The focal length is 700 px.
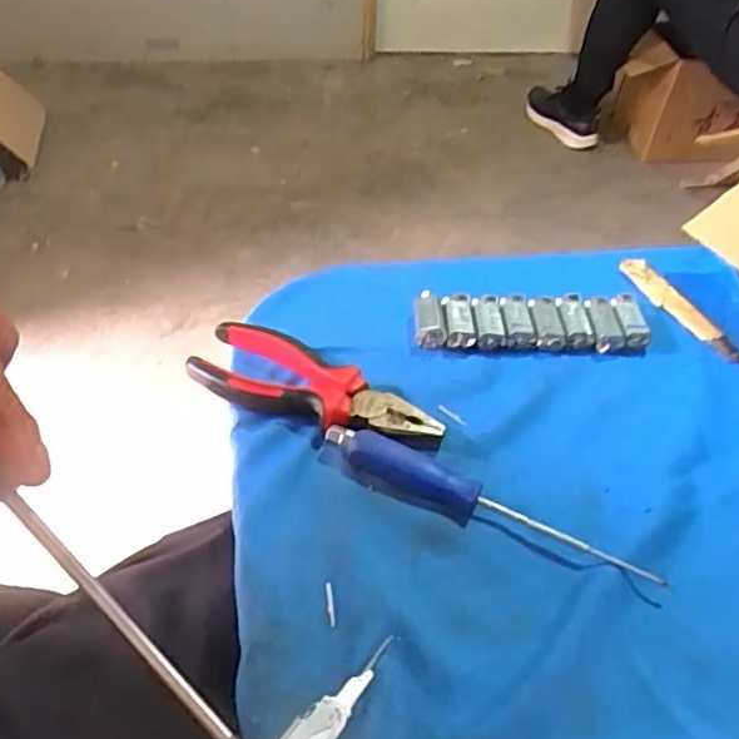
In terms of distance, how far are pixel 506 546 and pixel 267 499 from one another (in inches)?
5.14

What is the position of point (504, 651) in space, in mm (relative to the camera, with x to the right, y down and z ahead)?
(64, 133, 327)

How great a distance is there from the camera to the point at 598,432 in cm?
42.1

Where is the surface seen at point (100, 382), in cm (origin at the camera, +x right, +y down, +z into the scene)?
(-50.8, 2.5, 134.4)

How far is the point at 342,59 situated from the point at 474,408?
2.114 meters

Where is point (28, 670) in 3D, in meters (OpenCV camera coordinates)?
(-0.177, 0.157, 0.367)

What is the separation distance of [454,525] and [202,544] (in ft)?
0.475

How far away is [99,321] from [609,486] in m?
1.210

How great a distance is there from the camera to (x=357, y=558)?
14.01 inches

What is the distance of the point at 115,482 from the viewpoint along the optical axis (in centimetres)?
128.3

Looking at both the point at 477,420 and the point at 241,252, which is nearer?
the point at 477,420

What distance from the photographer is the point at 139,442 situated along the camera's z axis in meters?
1.296

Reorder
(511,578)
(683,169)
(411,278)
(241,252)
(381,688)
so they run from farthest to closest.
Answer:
(683,169)
(241,252)
(411,278)
(511,578)
(381,688)

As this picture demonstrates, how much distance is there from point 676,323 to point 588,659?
10.62 inches

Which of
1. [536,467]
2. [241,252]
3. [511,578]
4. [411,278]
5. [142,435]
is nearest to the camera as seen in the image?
[511,578]

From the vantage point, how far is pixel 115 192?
1696 millimetres

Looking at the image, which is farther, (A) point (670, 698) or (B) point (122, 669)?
(B) point (122, 669)

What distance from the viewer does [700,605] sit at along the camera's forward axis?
1.146ft

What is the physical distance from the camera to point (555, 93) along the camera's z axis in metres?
1.924

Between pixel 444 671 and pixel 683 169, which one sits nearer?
pixel 444 671

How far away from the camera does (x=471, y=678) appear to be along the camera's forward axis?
31.8 centimetres

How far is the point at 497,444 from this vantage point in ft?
1.356

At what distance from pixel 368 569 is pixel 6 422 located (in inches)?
7.34
